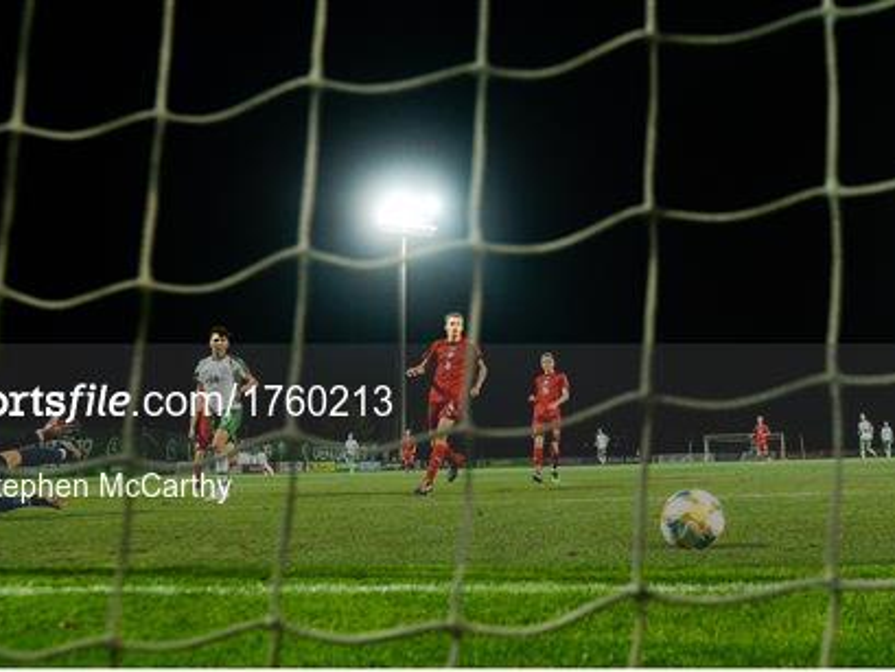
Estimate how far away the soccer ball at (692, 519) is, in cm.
504.3
